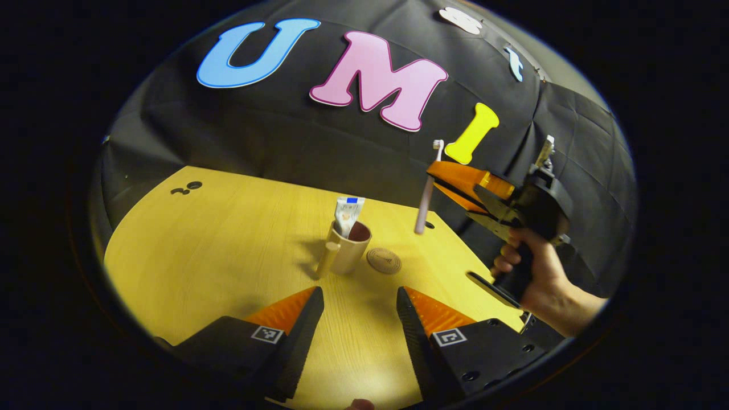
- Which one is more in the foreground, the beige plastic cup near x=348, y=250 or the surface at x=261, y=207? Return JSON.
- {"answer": "beige plastic cup near x=348, y=250"}
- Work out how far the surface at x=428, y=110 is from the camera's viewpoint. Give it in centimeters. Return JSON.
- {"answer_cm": 46.7}
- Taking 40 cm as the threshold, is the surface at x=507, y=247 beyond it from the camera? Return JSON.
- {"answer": false}
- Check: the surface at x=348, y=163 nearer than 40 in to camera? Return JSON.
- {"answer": true}
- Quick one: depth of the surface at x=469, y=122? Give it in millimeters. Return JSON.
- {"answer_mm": 509}
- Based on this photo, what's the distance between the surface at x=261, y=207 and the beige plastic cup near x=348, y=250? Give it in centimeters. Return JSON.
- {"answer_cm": 28.1}
